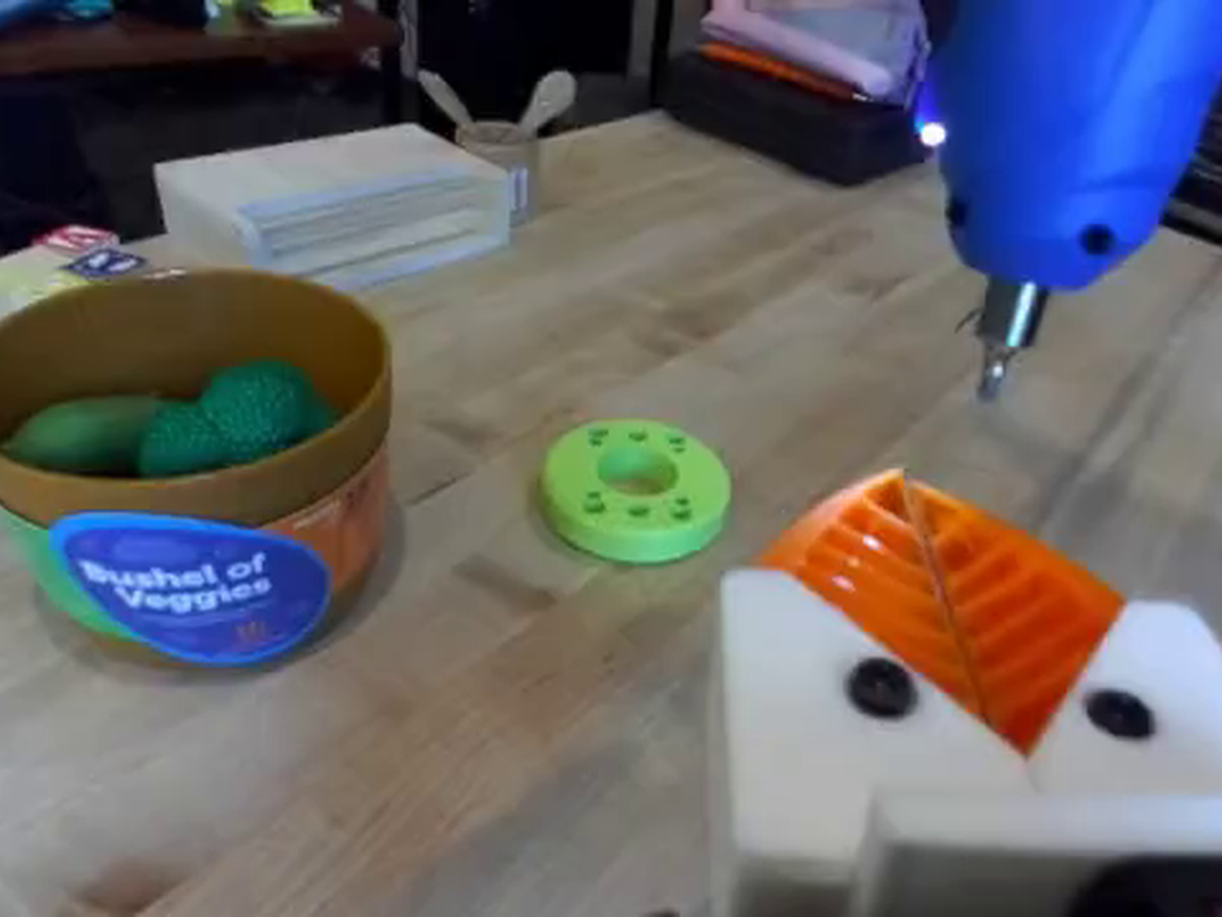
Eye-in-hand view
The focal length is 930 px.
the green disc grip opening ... 85 mm
